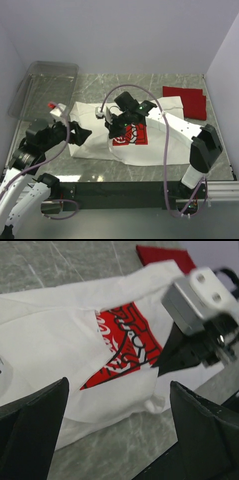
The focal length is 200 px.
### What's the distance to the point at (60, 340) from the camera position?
Measured from the camera, the point at (60, 340) is 424 mm away.

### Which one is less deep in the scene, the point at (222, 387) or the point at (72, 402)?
Of the two, the point at (222, 387) and the point at (72, 402), the one nearest the camera is the point at (72, 402).

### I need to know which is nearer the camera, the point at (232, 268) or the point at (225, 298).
Checking the point at (232, 268) against the point at (225, 298), the one with less depth is the point at (225, 298).

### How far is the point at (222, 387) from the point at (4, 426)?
The Euclidean distance from the point at (222, 387) to the point at (4, 426) measures 612 mm.

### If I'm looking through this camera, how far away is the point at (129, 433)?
The scene depth at the point at (129, 433) is 407 mm.

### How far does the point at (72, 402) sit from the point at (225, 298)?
A straight line from the point at (225, 298) to the point at (72, 402) would be 231 mm long.

